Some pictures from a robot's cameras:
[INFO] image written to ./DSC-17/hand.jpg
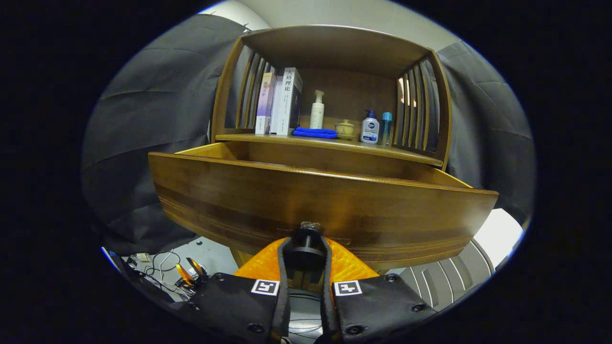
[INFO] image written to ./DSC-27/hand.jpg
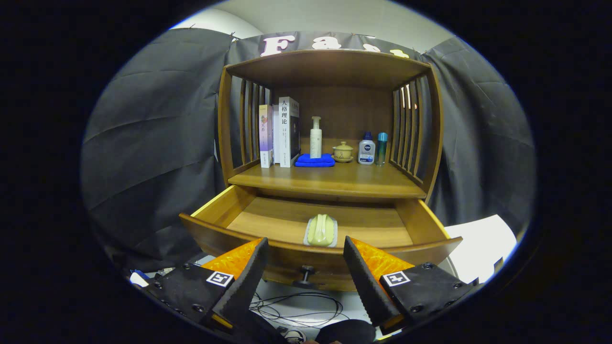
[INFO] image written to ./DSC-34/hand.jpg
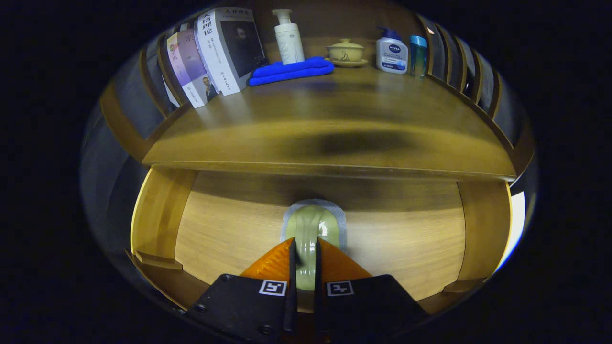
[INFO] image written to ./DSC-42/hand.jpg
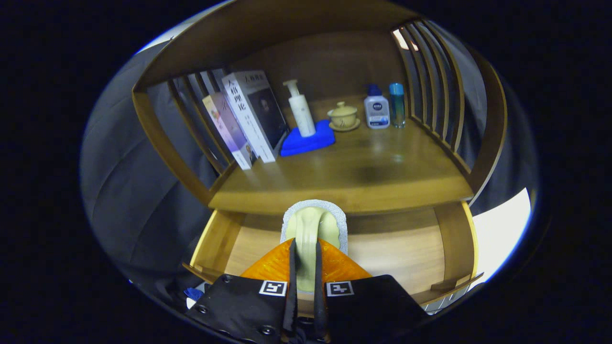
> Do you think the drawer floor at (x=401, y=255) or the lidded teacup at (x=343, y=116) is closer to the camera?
The drawer floor, I think.
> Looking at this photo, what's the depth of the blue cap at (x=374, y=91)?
Depth: 11.6 inches.
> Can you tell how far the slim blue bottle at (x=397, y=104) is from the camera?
Roughly 11.9 inches from the viewpoint.
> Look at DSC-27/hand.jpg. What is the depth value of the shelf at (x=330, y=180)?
I'd estimate 16.0 inches.
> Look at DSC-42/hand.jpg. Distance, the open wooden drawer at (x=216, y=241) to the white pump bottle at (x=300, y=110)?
About 16.3 inches.
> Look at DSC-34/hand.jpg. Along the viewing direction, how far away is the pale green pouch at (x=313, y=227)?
The pale green pouch at (x=313, y=227) sits about 5.5 inches away.
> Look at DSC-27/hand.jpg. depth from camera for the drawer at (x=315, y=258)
Estimated at 6.8 inches.
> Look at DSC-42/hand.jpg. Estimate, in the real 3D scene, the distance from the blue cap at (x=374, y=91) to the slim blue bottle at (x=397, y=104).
It's about 2.7 inches.
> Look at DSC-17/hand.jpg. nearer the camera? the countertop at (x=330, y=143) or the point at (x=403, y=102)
Going with the countertop at (x=330, y=143).
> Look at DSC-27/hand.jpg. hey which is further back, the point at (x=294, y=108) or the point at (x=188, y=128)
The point at (x=188, y=128) lies farther out.
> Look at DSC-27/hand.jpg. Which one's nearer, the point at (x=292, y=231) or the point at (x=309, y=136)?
The point at (x=292, y=231), I think.
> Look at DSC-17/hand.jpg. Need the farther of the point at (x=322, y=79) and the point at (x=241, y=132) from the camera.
The point at (x=322, y=79) is further away.
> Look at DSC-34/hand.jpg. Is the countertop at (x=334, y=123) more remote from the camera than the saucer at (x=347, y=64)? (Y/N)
N
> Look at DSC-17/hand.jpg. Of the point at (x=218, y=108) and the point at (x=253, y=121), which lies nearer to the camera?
The point at (x=218, y=108).
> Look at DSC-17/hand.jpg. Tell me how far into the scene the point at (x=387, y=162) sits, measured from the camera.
That's 14.1 inches.
